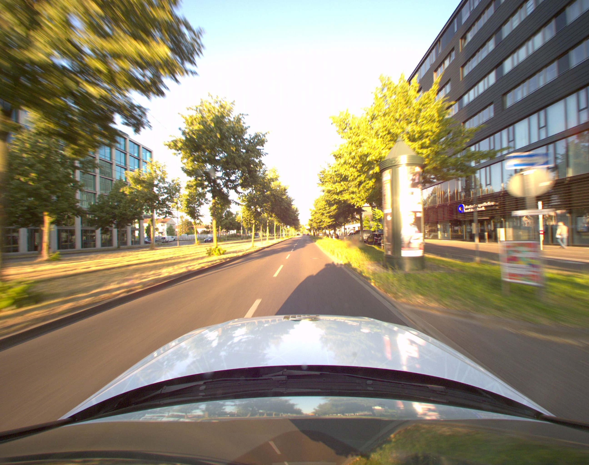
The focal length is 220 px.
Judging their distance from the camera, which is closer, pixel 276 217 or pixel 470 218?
pixel 470 218

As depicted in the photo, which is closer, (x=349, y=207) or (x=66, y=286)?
(x=66, y=286)

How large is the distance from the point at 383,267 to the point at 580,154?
18805 mm

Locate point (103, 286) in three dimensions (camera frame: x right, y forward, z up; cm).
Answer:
(-514, 581, -144)

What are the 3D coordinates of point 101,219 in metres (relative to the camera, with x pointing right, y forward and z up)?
(-28.27, 31.65, 1.62)

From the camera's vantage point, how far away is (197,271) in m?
8.64

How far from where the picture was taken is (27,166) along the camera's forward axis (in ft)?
45.8

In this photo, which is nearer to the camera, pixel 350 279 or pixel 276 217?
pixel 350 279

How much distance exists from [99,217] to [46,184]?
21.9 m

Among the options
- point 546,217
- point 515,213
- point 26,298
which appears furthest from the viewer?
point 515,213

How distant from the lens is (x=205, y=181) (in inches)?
535

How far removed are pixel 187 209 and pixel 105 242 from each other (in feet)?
91.6

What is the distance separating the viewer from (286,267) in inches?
404

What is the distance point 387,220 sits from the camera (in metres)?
8.94

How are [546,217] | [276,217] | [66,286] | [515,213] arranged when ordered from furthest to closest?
[276,217]
[515,213]
[546,217]
[66,286]

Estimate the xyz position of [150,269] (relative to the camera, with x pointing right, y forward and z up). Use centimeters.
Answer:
(-615, 915, -158)

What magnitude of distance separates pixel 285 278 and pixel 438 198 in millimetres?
32202

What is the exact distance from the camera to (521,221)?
20.0m

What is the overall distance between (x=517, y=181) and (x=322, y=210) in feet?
87.0

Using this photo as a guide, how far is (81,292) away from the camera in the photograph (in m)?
5.18

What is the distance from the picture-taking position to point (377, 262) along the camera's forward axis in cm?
1092

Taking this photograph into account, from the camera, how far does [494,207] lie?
2180 cm

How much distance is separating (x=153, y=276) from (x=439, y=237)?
35.0 metres
